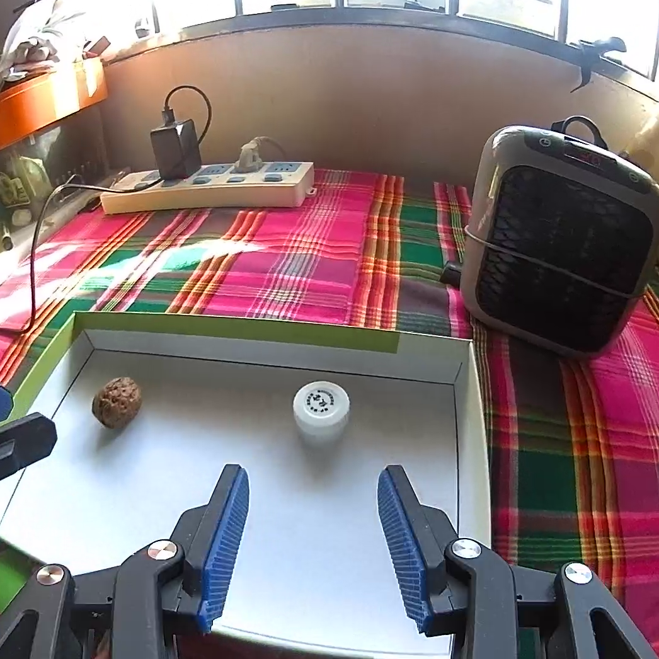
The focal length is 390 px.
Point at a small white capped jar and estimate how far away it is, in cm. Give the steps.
Position in the image: (321, 406)
Edges: (308, 383), (336, 438)
Apparent size = √((336 − 308)² + (438 − 383)²) = 62 px
Actual size ≈ 3.0 cm
Depth = focal length × actual size / apparent size = 390 × 3.0 / 62 = 18.9 cm
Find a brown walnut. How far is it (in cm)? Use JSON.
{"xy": [116, 401], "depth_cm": 18.5}
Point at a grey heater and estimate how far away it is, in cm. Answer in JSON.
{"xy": [557, 246], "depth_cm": 17.0}
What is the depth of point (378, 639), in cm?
12.9
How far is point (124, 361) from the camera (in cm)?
23.1
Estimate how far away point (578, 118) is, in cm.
15.9
